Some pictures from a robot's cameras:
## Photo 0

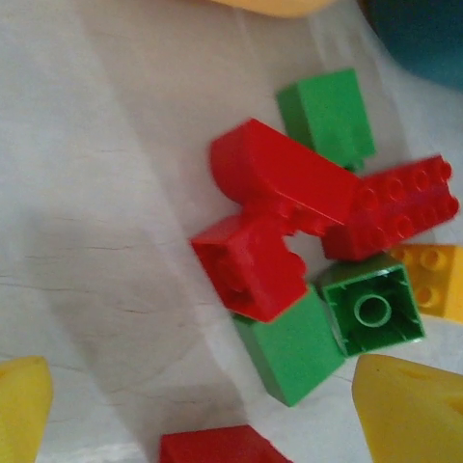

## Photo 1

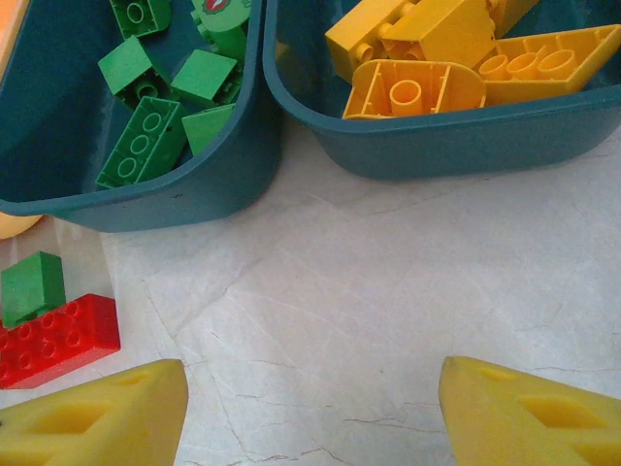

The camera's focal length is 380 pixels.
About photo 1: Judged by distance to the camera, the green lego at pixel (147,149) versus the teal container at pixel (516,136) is farther.
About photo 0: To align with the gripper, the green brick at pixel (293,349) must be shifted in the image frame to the left.
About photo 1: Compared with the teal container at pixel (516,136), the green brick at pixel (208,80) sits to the left in the photo.
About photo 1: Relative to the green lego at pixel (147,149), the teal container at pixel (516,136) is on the right in the image.
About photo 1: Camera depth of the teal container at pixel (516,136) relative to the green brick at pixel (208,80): closer.
